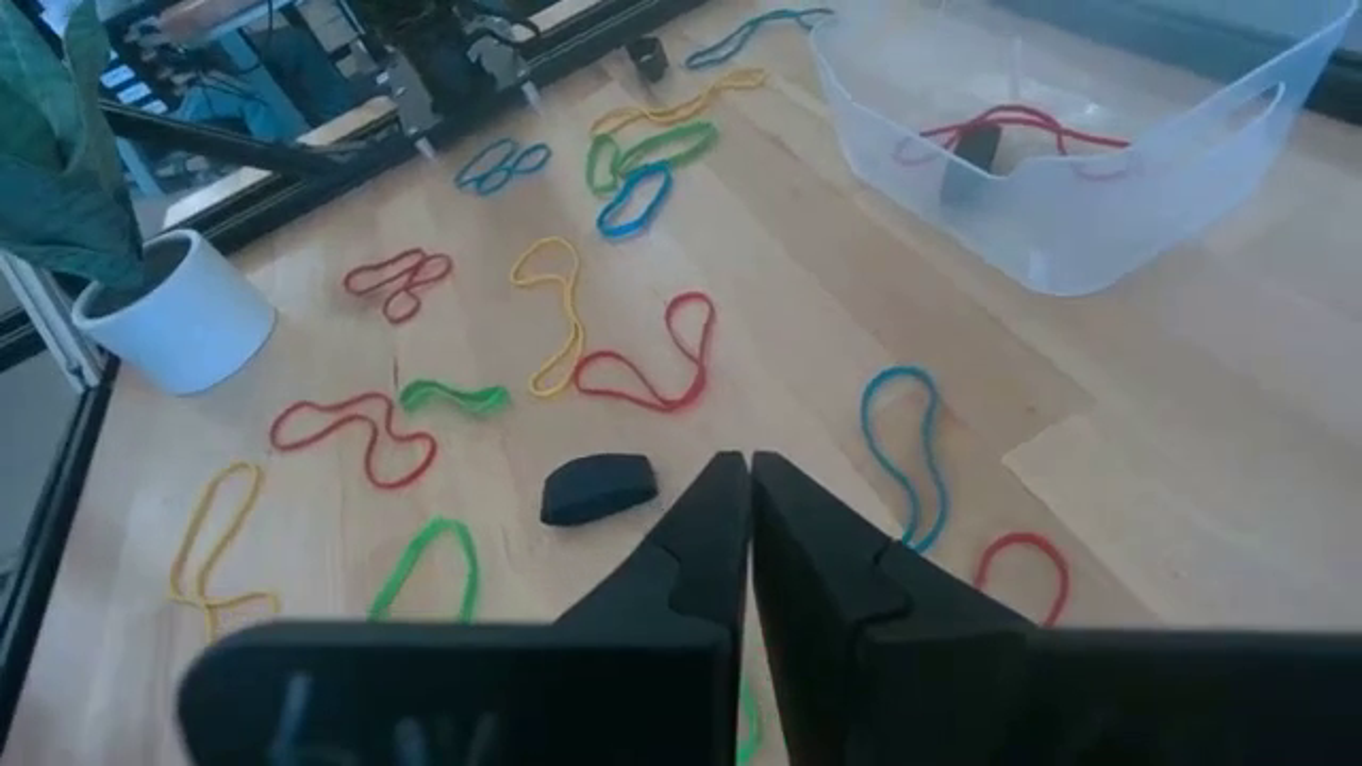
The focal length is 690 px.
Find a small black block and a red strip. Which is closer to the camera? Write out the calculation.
Small black block: pixel (599, 486), depth ~ 30.4 cm
Red strip: pixel (343, 422), depth ~ 41.5 cm
Depths: 30.4 < 41.5
Closer to the camera: small black block
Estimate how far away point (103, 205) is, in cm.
42.5
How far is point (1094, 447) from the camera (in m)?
0.262
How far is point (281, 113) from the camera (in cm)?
201.3
